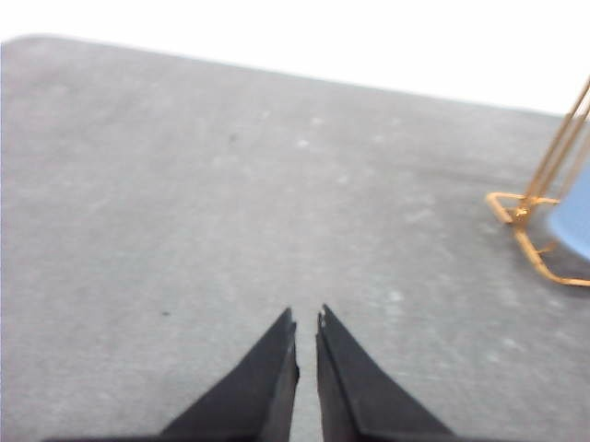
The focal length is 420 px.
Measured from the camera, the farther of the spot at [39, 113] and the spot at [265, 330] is the spot at [39, 113].
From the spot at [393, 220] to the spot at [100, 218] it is 24.2 cm.
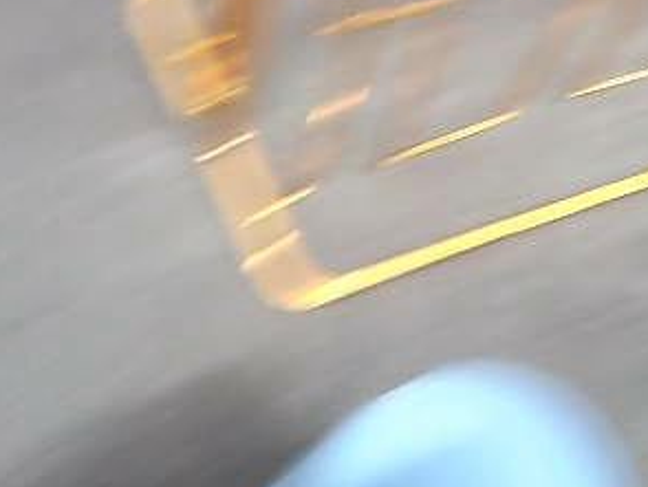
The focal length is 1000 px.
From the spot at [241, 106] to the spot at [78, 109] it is 5.2 cm.
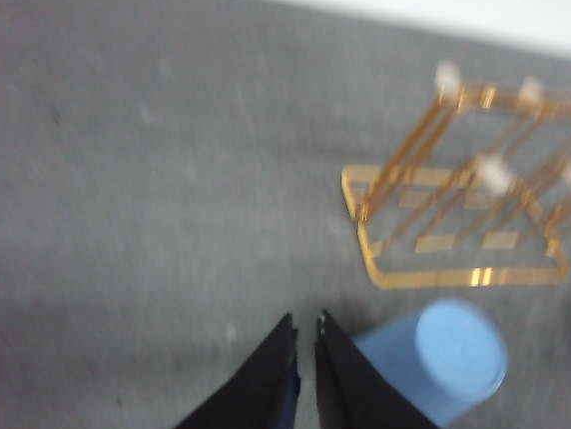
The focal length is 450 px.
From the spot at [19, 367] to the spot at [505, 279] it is 42.5 cm.
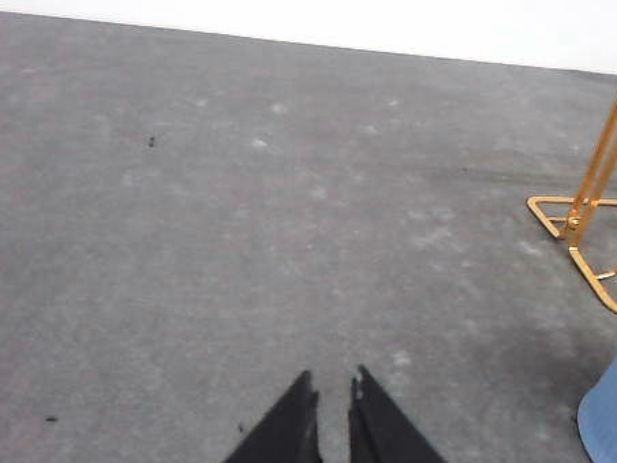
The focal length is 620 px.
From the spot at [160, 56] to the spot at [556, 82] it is 43.8 cm.
